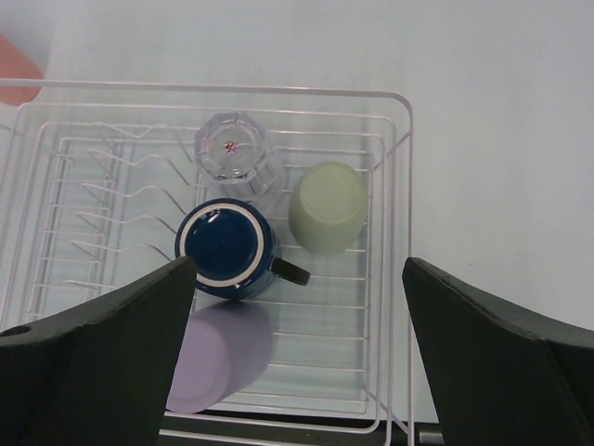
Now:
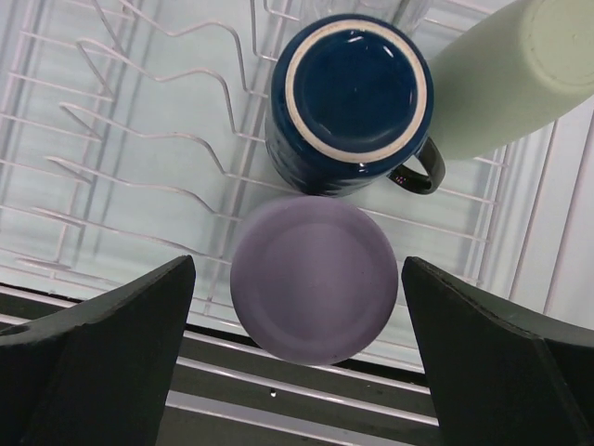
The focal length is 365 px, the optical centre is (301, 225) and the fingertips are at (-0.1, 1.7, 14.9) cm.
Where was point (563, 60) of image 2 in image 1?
[327, 207]
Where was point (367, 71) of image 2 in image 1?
[227, 229]
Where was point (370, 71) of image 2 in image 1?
[229, 229]
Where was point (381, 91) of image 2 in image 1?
[237, 239]
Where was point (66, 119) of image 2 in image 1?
[77, 251]
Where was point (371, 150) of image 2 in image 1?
[238, 275]
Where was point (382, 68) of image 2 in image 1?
[236, 226]
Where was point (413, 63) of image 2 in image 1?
[251, 219]
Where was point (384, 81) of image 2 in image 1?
[238, 233]
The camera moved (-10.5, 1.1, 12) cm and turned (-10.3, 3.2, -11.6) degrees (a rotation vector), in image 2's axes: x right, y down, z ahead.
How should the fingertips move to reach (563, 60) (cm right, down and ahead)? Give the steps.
Same point in image 1: (327, 207)
Lens distortion: small
Without the rotation = (327, 207) rotated by (10.3, -3.2, 11.6) degrees = (317, 144)
Shift in x = 317 - 563 = -246 px
Pixels from centre = 317 - 301 = 16 px
Depth = (focal length * move right - pixels from centre * move ahead) / shift = (365 * (-10.5) - 16 * 12) / (-246) = (-3832.5 - 192) / (-246) = -4024.5 / (-246) = 16.4 cm
Right of the camera ~ 12.0 cm
Down from the camera ~ -7.5 cm
From the fingertips = (right, down, depth) - fingertips = (12.0, -7.5, 16.4) - (-0.1, 1.7, 14.9) = (12.1, -9.2, 1.5) cm
Between the fingers? no
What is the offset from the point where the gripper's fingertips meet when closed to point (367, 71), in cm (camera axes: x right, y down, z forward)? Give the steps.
Same point in image 1: (227, 229)
Lens distortion: small
Without the rotation = (227, 229) rotated by (10.3, -3.2, 11.6) degrees = (212, 145)
Shift in x = 212 - 367 = -155 px
Pixels from centre = 212 - 301 = -89 px
Depth = (focal length * move right - pixels from centre * move ahead) / shift = (365 * (-10.5) - (-89) * 12) / (-155) = (-3832.5 - (-1068)) / (-155) = -2764.5 / (-155) = 17.8 cm
Right of the camera = (x - centre x) * depth / focal length = (367 - 301) * 17.8 / 365 = 3.2 cm
Down from the camera = (y - centre y) * depth / focal length = (71 - 225) * 17.8 / 365 = -7.5 cm
From the fingertips = (right, down, depth) - fingertips = (3.2, -7.5, 17.8) - (-0.1, 1.7, 14.9) = (3.3, -9.2, 2.9) cm
Between the fingers? no
